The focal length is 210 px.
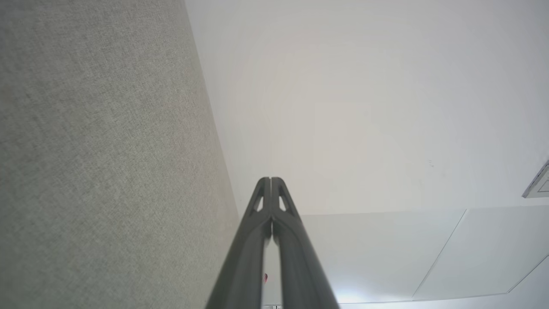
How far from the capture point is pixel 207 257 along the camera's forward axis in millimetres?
306

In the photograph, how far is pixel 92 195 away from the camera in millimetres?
138

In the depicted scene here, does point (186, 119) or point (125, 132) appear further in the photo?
point (186, 119)

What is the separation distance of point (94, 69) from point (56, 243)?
114 millimetres

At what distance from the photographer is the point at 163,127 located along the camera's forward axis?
0.217 metres

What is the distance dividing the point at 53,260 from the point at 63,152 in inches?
2.46

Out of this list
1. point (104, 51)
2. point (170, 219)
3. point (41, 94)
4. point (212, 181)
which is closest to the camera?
point (41, 94)

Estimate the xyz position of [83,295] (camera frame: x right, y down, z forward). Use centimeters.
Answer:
(-12.4, 9.7, 12.9)

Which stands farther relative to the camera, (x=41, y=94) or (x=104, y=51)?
(x=104, y=51)

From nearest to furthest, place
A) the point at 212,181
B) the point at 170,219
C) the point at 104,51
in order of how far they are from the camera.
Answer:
the point at 104,51 → the point at 170,219 → the point at 212,181

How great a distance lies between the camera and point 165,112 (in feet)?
0.736

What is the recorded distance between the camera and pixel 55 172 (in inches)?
4.58

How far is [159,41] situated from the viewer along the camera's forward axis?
224mm

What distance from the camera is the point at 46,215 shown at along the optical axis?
0.364 feet

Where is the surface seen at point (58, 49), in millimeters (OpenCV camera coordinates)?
(-129, -59, 119)

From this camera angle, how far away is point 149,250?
188mm

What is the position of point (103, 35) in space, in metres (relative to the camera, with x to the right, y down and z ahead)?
(-0.127, -0.084, 0.151)

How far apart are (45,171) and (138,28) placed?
0.148 m

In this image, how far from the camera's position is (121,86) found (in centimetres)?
16.6

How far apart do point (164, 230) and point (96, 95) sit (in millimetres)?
138

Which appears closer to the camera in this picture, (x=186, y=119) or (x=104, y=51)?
(x=104, y=51)

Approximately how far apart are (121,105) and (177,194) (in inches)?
4.47

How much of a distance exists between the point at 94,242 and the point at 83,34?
0.142 m
